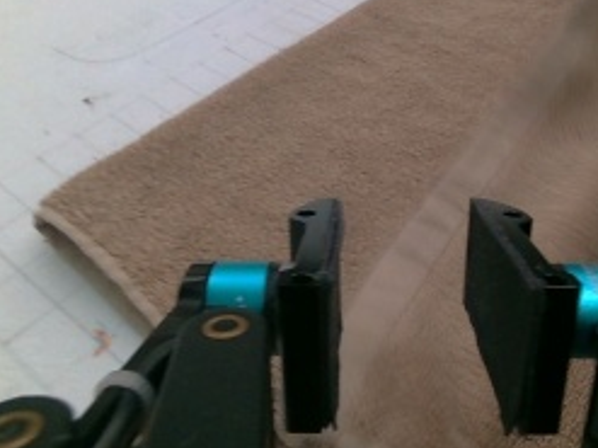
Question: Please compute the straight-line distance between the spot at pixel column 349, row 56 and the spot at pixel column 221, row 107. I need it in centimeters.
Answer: 8.1

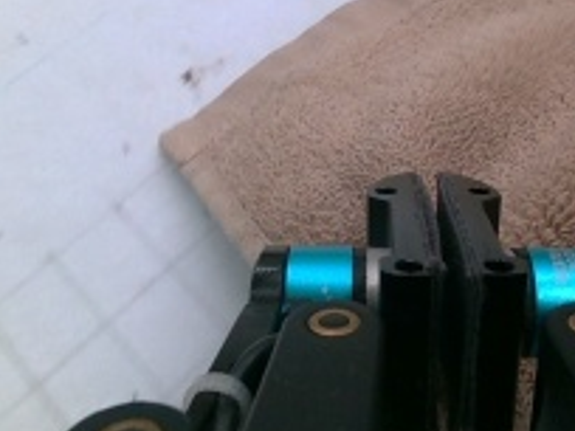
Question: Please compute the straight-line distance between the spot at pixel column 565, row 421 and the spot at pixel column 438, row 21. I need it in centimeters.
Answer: 13.3

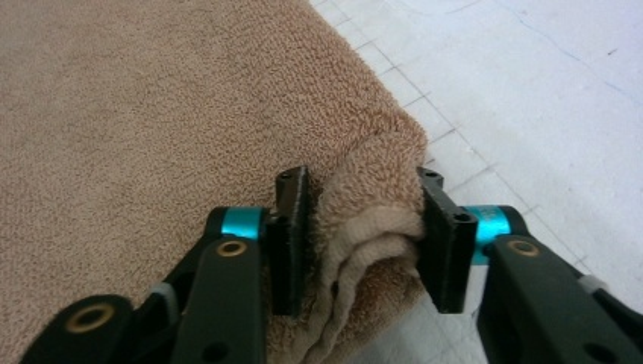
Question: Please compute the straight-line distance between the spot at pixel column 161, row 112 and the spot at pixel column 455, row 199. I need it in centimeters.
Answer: 11.1

